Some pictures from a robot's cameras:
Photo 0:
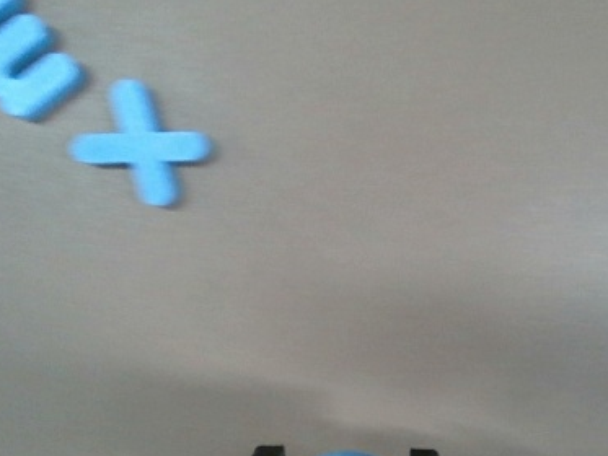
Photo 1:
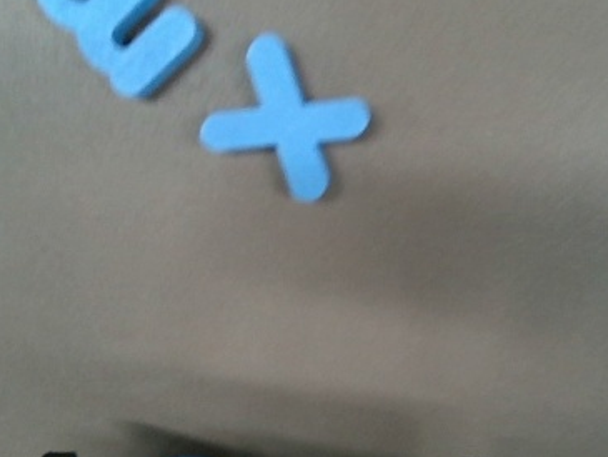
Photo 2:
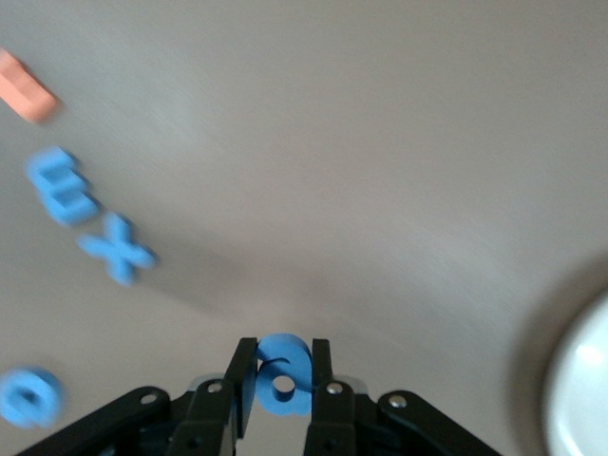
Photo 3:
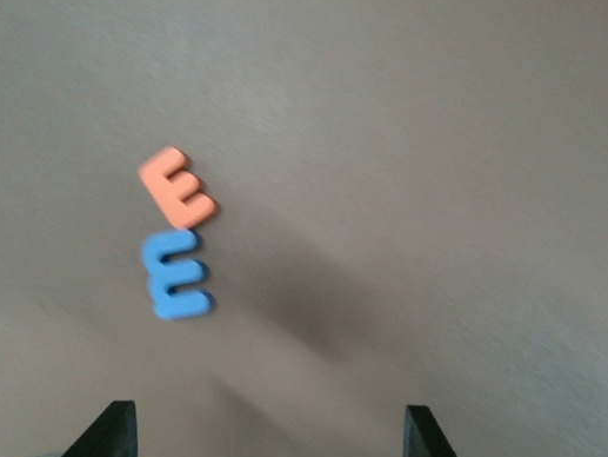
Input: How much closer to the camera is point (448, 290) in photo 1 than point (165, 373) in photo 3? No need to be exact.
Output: 5 cm
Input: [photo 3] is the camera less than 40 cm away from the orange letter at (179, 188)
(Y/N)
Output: Y
